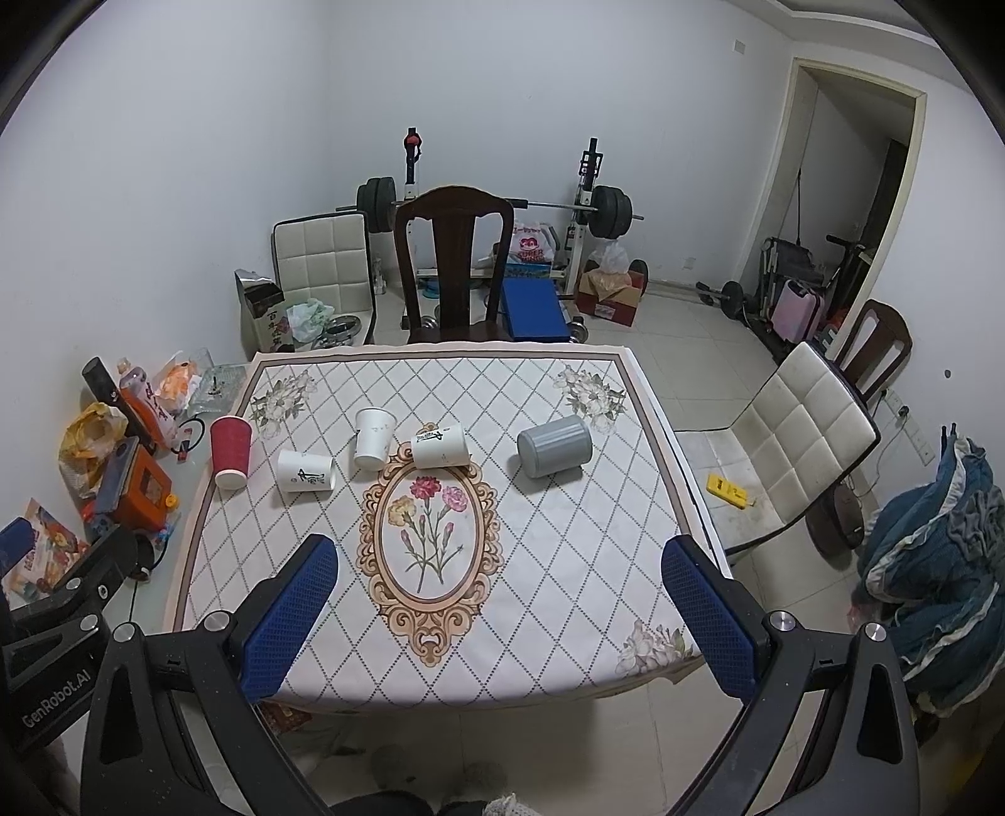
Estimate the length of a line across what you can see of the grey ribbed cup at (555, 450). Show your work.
True span ≈ 8.7 cm
Edges: (547, 421), (561, 472)
Span in the image = √((561 − 547)² + (472 − 421)²) = 53 px
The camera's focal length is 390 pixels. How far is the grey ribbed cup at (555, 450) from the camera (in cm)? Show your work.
Distance from the camera = focal length × true span ÷ span in the image = 390 × 8.7 ÷ 53 = 64.0 cm
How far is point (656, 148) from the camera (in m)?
1.91
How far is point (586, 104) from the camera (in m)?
1.69
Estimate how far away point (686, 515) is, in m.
0.63
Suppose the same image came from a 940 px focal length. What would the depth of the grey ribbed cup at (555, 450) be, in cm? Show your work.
Distance from the camera = focal length × true span ÷ span in the image = 940 × 8.7 ÷ 53 = 154.3 cm
